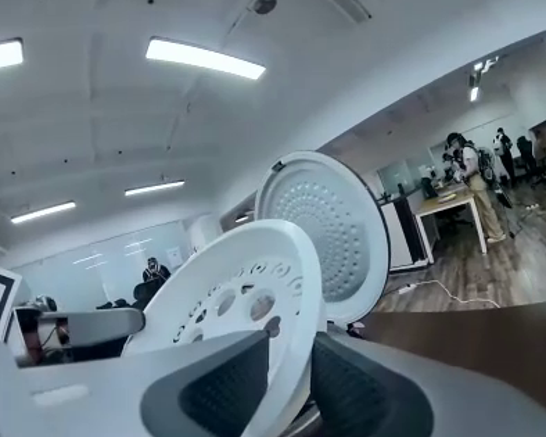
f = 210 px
pixel (269, 126) range from camera	3.76m
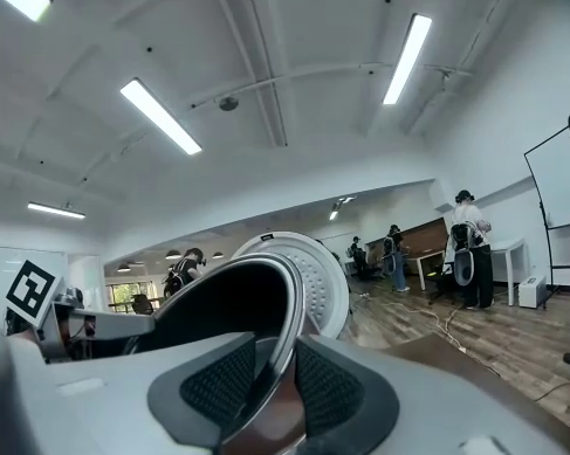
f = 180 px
pixel (435, 263) range from camera	3.08m
